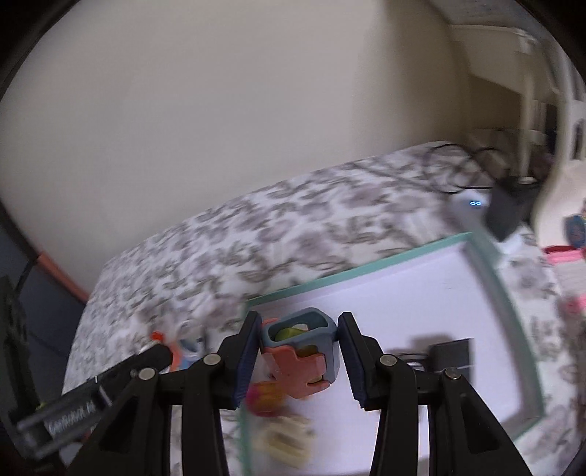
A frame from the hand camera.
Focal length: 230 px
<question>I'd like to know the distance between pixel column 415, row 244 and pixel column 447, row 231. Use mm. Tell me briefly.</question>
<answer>Close to 51 millimeters.</answer>
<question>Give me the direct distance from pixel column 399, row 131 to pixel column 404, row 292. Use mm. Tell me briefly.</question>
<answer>About 366 millimeters, straight-line.</answer>
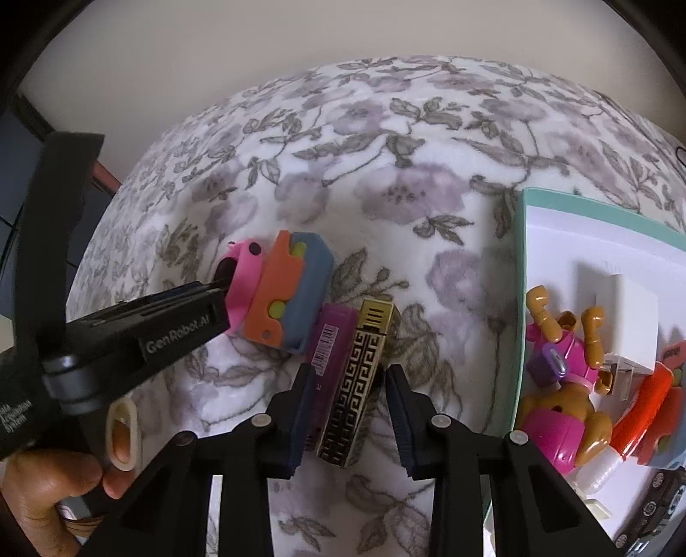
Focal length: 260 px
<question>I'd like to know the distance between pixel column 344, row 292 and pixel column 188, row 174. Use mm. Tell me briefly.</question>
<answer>Close to 314 millimeters.</answer>
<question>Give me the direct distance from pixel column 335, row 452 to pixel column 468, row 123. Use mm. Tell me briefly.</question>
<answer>About 253 millimeters, straight-line.</answer>
